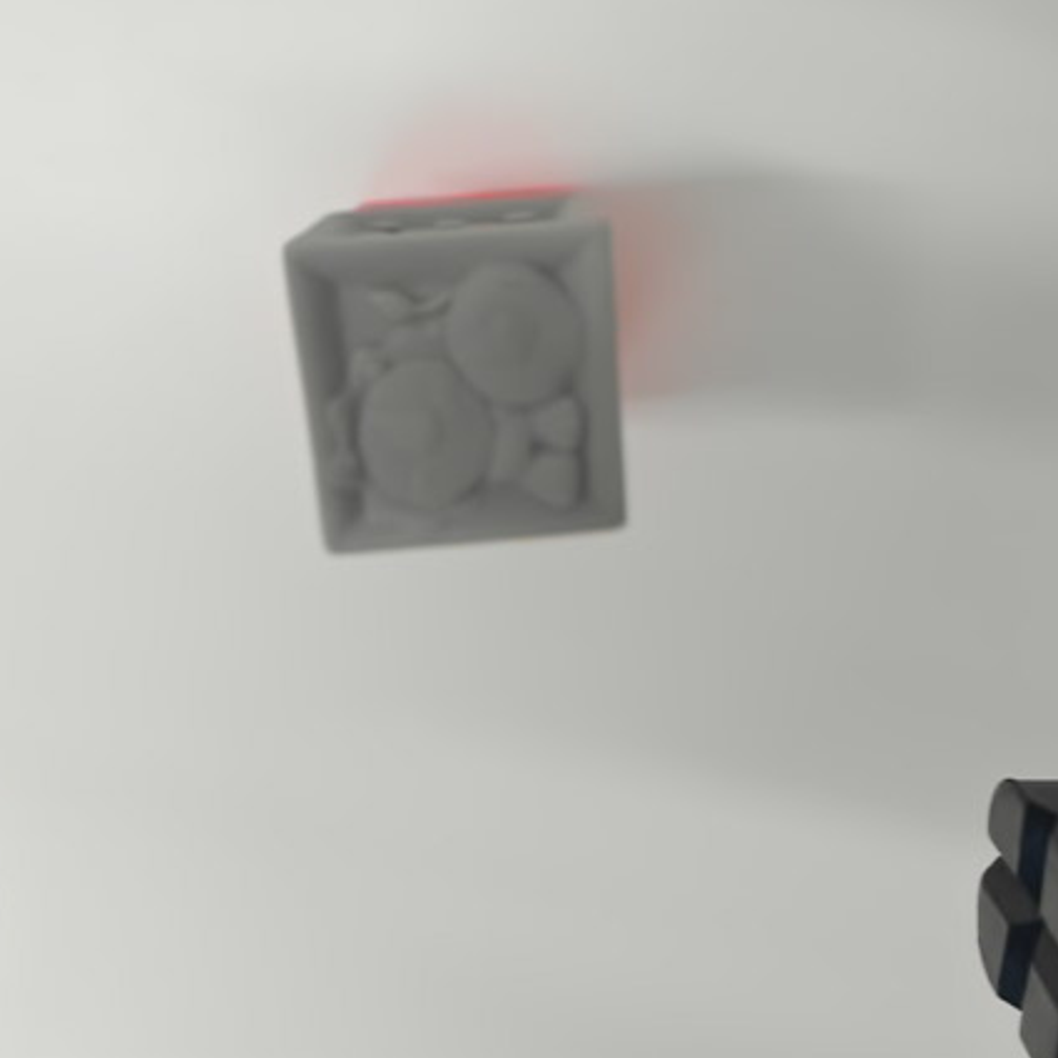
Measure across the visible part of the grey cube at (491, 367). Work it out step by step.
Real span ≈ 5.3 cm
Edges: (305, 385), (615, 356)
Span in pixels = √((615 - 305)² + (385 - 356)²) = 311 px
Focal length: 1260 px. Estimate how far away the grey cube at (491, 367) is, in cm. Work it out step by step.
Distance = focal length × real span / span in pixels = 1260 × 5.3 / 311 = 21.5 cm
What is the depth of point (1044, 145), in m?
0.303
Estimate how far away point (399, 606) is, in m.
0.339
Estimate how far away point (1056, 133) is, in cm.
30.2
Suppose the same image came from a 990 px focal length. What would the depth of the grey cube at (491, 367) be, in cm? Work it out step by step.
Distance = focal length × real span / span in pixels = 990 × 5.3 / 311 = 16.9 cm
